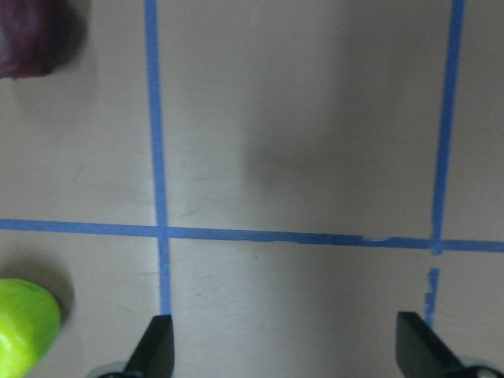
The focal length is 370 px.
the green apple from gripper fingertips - 0.244 m.
